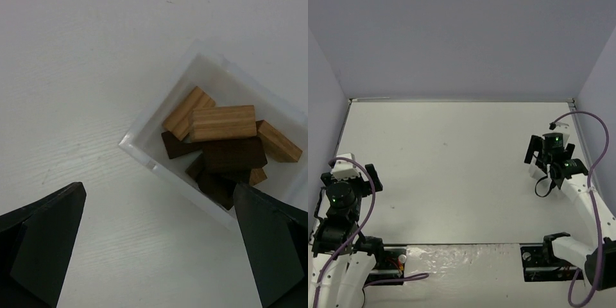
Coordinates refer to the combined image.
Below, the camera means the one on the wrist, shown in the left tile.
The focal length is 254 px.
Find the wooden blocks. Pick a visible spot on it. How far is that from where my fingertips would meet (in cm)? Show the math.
Where the fingertips would meet: at (157, 188), depth: about 14.9 cm
Wooden blocks: at (224, 135), depth: about 23.3 cm
Forward = object depth - fingertip depth = 23.3 - 14.9 = 8.4 cm
Right of the fingertips: about 6.2 cm
Down from the fingertips: about -3.7 cm
Distance = sqrt(forward^2 + right^2 + down^2) = sqrt(8.4^2 + 6.2^2 + (-3.7)^2) = 11.1 cm
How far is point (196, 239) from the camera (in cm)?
29.6
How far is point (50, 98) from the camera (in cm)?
30.2
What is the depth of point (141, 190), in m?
0.298
